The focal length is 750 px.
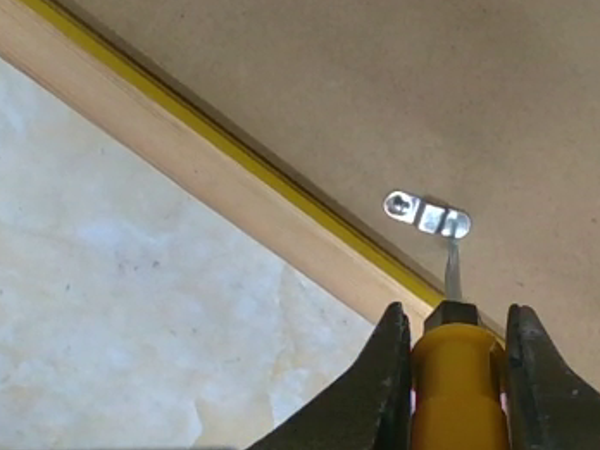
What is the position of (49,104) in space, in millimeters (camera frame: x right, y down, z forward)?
(-65, -32, 216)

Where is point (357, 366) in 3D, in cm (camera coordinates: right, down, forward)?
(0.9, 2.2, 11.5)

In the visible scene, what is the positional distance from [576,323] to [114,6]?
148mm

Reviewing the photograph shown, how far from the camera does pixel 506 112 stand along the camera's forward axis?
18.3cm

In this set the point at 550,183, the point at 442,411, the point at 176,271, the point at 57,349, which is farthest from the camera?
the point at 57,349

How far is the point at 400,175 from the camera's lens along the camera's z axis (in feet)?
0.643

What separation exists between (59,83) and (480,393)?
14.2 cm

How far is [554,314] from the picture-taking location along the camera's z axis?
0.670 ft

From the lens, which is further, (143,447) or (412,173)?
(143,447)

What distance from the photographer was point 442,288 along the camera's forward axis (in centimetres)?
20.6

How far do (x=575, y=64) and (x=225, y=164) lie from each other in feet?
0.303

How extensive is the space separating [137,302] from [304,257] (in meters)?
0.060

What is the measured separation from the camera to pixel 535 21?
6.79 inches

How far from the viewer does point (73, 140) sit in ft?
0.720

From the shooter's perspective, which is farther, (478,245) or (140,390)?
(140,390)

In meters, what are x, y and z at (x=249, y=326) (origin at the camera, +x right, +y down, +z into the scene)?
(-0.014, 0.031, 0.235)

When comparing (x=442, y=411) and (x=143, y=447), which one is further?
(x=143, y=447)

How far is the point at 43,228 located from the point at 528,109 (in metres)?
0.142

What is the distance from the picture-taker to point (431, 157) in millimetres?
192

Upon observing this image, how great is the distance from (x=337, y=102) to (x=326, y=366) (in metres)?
0.087

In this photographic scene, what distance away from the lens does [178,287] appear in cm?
23.3

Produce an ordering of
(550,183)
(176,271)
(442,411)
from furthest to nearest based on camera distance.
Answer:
(176,271) > (550,183) > (442,411)

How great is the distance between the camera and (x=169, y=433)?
25.8 cm
